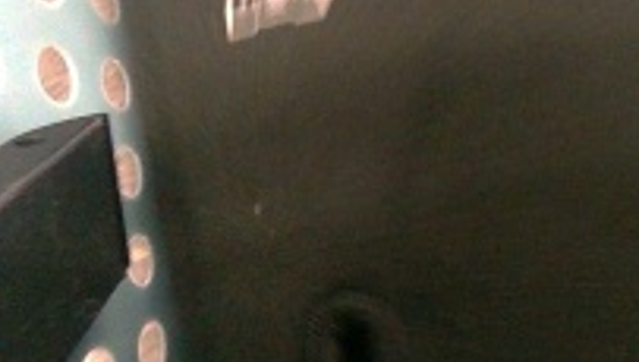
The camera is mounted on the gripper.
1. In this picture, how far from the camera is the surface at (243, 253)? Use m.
About 0.122 m
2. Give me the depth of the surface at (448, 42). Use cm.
About 10.0 cm
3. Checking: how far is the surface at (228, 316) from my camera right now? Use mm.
About 122 mm
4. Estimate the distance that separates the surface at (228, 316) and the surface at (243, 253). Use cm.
About 1.1 cm
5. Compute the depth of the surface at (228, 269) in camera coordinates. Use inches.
About 4.8 in
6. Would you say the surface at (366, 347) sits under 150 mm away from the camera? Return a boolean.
True
